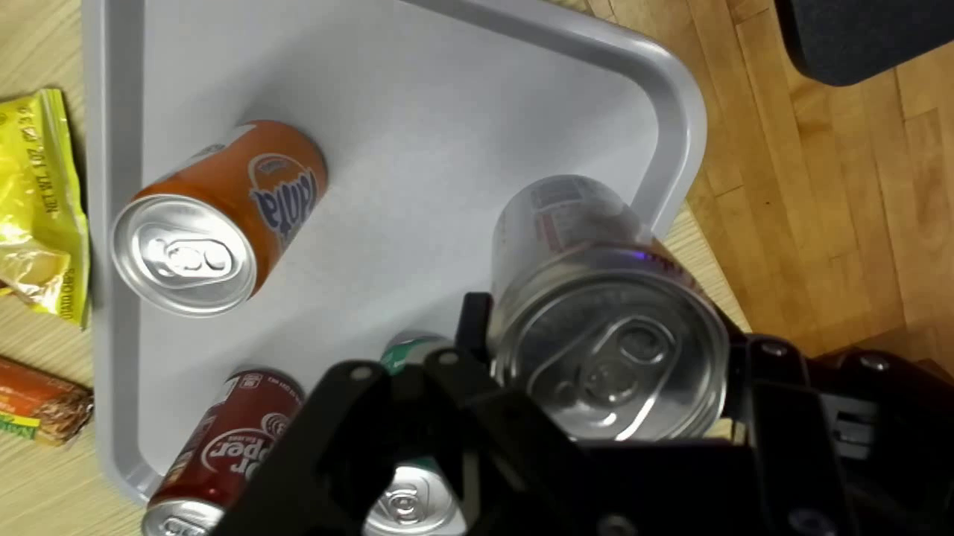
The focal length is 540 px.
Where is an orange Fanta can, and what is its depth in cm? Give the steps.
Position in the image: (279, 175)
Edges: (129, 286), (325, 162)
Apparent span = √((325 − 129)² + (286 − 162)²) = 232 px
True span ≈ 11.2 cm
Depth = focal length × true span / apparent span = 540 × 11.2 / 232 = 26.1 cm
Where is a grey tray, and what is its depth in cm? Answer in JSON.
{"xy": [403, 141], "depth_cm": 29.3}
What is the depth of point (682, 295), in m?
0.13
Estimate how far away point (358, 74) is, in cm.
27.6
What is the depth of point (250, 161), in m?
0.23
